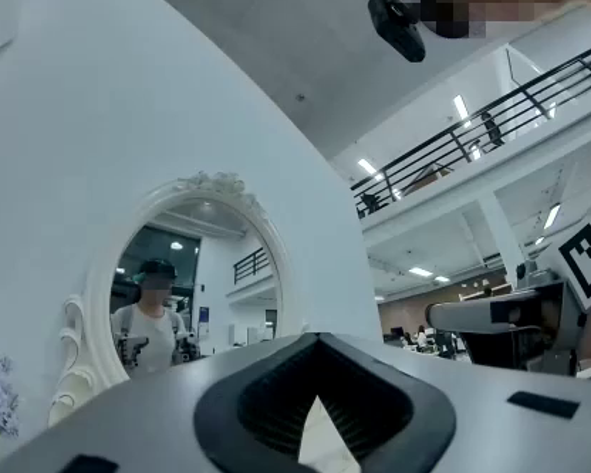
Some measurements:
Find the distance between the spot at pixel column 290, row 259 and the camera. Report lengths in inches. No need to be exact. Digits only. 29
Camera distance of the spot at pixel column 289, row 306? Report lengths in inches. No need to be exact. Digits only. 26
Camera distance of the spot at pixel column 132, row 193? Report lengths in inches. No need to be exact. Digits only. 18
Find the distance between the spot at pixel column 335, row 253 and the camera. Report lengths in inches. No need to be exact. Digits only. 39
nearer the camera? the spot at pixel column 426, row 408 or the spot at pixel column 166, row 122 spot at pixel column 426, row 408
